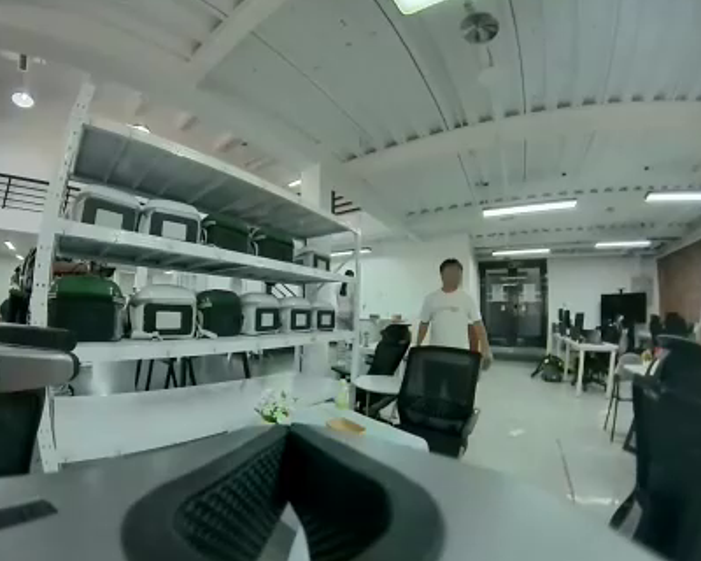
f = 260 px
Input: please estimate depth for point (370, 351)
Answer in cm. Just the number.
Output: 305.4
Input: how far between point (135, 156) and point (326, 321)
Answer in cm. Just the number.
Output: 163.4
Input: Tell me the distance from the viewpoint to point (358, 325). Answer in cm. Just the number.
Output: 209.3
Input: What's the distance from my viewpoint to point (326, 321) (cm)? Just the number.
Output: 201.9
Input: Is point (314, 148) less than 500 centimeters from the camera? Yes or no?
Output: yes
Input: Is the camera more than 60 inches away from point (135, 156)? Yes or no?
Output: no
